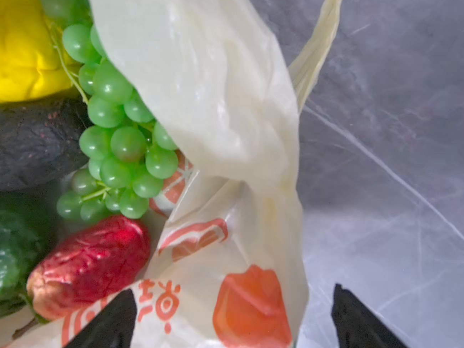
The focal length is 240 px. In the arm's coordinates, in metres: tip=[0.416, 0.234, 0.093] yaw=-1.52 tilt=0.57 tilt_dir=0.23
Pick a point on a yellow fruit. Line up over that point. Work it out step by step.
Yellow fruit: pixel (3, 50)
Spot straight below the gripper: (242, 252)
Error right in the image: about -0.128 m
Error up in the image: about 0.114 m
Image right, in the arm's axes = (cos(yaw), sin(yaw)) = (cos(-1.52), sin(-1.52)) = (0.051, -0.999)
Image up, in the arm's axes = (-sin(yaw), cos(yaw)) = (0.999, 0.051)
Move = error right * image right + error up * image up = -0.128 * (0.051, -0.999) + 0.114 * (0.999, 0.051) = (0.107, 0.134) m
New position = tip + move = (0.416, 0.234) + (0.107, 0.134) = (0.523, 0.368) m
Distance to move = sqrt(0.107^2 + 0.134^2) = 0.171 m
Lined up to begin with (within 0.02 m)? 0.171 >= 0.02, so no
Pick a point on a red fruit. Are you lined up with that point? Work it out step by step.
Red fruit: pixel (89, 268)
Spot straight below the gripper: (242, 252)
Error right in the image: about -0.085 m
Error up in the image: about -0.001 m
Image right, in the arm's axes = (cos(yaw), sin(yaw)) = (cos(-1.52), sin(-1.52)) = (0.051, -0.999)
Image up, in the arm's axes = (-sin(yaw), cos(yaw)) = (0.999, 0.051)
Move = error right * image right + error up * image up = -0.085 * (0.051, -0.999) + (-0.001) * (0.999, 0.051) = (-0.005, 0.085) m
New position = tip + move = (0.416, 0.234) + (-0.005, 0.085) = (0.411, 0.319) m
Distance to move = sqrt((-0.005)^2 + 0.085^2) = 0.085 m
Lined up (within 0.02 m)? 0.085 >= 0.02, so no
